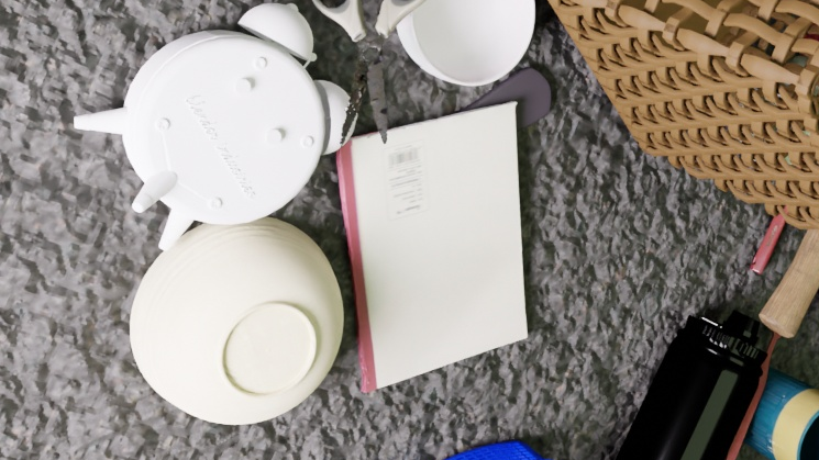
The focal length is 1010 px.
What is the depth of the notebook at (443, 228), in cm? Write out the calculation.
Edge pixels: (432, 118), (432, 371)
True size ~ 19.8 cm
Apparent size = 371 - 118 = 253 px
Depth = focal length * true size / apparent size = 1010 * 19.8 / 253 = 79.0 cm
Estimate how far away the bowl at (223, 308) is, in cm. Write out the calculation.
Edge pixels: (129, 320), (344, 320)
True size ~ 14.8 cm
Apparent size = 344 - 129 = 215 px
Depth = focal length * true size / apparent size = 1010 * 14.8 / 215 = 69.5 cm
